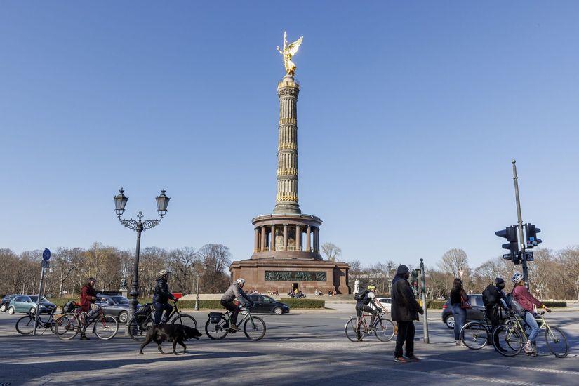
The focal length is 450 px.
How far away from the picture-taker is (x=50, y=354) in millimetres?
9930

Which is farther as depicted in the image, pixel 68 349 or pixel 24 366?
pixel 68 349

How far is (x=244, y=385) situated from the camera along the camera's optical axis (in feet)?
21.6

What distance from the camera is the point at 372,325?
12.7 meters

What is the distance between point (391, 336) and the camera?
12.8 meters

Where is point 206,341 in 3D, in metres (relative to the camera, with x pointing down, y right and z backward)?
(4.15, -2.32, -12.63)

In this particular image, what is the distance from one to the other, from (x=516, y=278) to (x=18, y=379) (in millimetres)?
10187

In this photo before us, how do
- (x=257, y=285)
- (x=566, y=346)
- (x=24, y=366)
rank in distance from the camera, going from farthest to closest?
(x=257, y=285) > (x=566, y=346) > (x=24, y=366)

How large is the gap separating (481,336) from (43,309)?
19920mm

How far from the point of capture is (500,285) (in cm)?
1170

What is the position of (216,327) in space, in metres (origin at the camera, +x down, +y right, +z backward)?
(3.83, -2.08, -12.88)

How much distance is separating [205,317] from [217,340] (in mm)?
14626

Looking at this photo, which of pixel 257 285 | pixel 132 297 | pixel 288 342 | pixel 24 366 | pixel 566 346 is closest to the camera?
pixel 24 366

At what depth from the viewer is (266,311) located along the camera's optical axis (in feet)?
101

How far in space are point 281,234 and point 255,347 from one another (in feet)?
150

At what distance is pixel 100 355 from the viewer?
31.5 ft

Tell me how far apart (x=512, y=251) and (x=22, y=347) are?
15000 mm

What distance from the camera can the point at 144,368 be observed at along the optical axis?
789cm

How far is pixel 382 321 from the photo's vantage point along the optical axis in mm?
12789

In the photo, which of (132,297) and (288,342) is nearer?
(288,342)

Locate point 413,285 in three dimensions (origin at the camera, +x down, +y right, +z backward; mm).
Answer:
(2698, 3604, -13094)

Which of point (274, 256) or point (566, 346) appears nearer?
point (566, 346)

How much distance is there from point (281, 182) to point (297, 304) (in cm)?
2223
